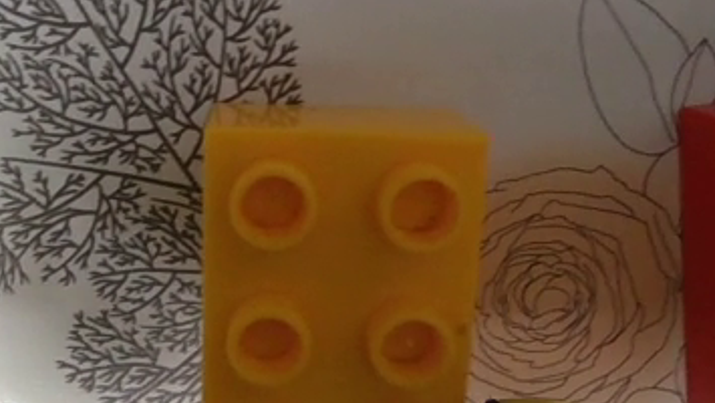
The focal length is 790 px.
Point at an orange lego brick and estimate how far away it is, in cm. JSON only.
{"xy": [343, 212], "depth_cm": 8.7}
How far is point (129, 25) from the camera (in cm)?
10.3
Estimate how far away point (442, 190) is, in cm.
8.7
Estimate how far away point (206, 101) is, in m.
0.105
